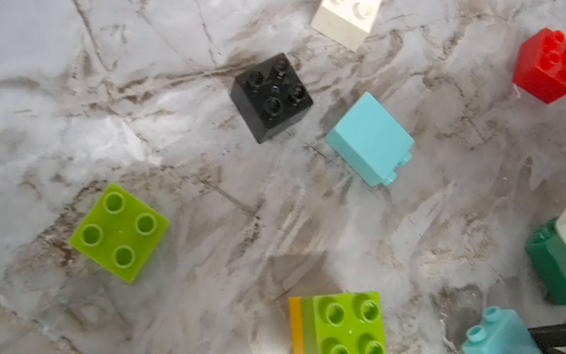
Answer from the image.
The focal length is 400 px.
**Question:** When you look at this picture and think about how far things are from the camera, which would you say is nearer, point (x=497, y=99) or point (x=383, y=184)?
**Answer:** point (x=383, y=184)

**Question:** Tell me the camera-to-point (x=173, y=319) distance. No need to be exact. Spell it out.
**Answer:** nineteen centimetres

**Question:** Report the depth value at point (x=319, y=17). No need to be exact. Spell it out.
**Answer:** twenty-five centimetres

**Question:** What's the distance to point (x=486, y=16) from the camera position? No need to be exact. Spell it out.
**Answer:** thirty centimetres

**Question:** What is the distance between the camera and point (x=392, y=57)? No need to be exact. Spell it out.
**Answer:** twenty-seven centimetres

